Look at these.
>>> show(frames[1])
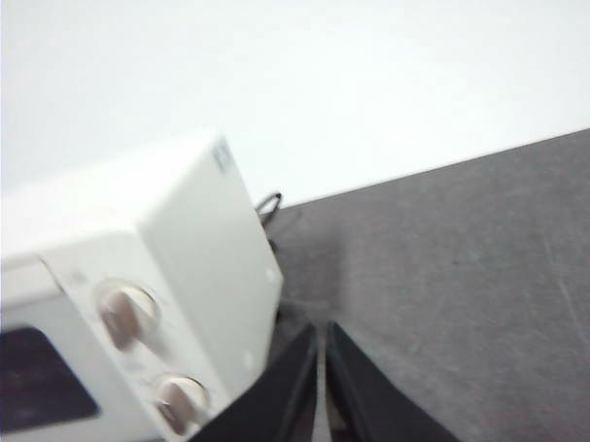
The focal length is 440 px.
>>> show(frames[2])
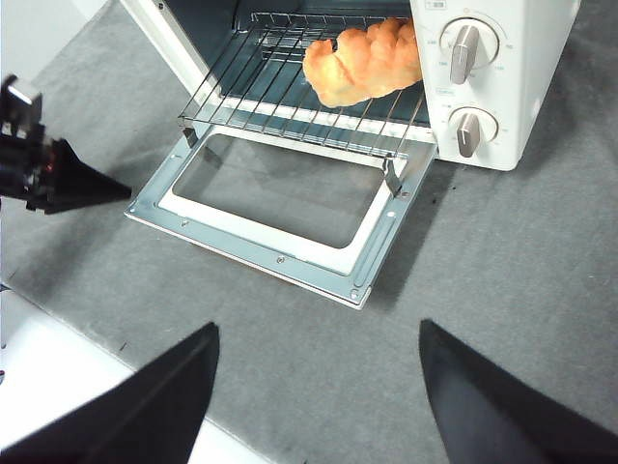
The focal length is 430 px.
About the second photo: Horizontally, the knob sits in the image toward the right.
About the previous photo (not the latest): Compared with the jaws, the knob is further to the left in the image.
